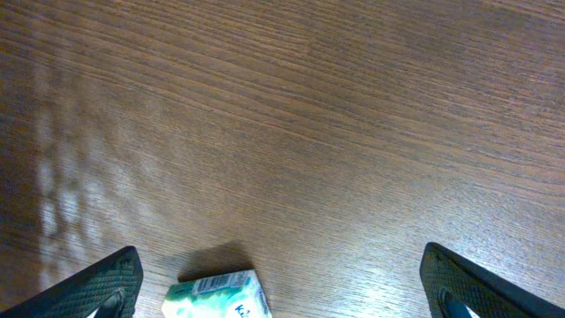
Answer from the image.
**Question:** Please report the distance between the lens and pixel (263, 67). (in centimeters) Digits only.
**Answer:** 18.7

**Question:** The green-white carton seen at (217, 296) and pixel (94, 75): distance in centimeters? Digits only.
**Answer:** 18.2

**Question:** So is pixel (150, 38) further from the camera than 10 cm, would you say? Return a boolean.
**Answer:** true

**Question:** Tell me how far it is between pixel (150, 38) and pixel (35, 18). (in centimeters) Digits only.
**Answer:** 8.1

